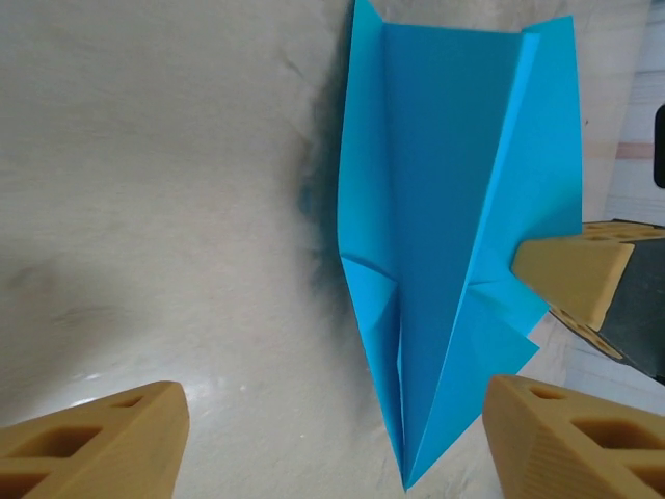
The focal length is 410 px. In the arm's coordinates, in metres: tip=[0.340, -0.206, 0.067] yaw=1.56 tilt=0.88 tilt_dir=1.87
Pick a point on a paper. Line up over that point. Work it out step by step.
Paper: pixel (460, 166)
Going straight down, the gripper lands at: (210, 333)
Error right in the picture: about 0.059 m
Error up in the picture: about 0.051 m
Picture right, in the arm's axes = (cos(yaw), sin(yaw)) = (cos(1.56), sin(1.56)) = (0.011, 1.000)
Picture up, in the arm's axes = (-sin(yaw), cos(yaw)) = (-1.000, 0.011)
Move = error right * picture right + error up * picture up = 0.059 * (0.011, 1.000) + 0.051 * (-1.000, 0.011) = (-0.050, 0.060) m
Target = tip + move = (0.340, -0.206) + (-0.050, 0.060) = (0.290, -0.146) m
Length of the move = sqrt((-0.050)^2 + 0.060^2) = 0.078 m
Lined up already (within 0.02 m)? 0.078 >= 0.02, so no
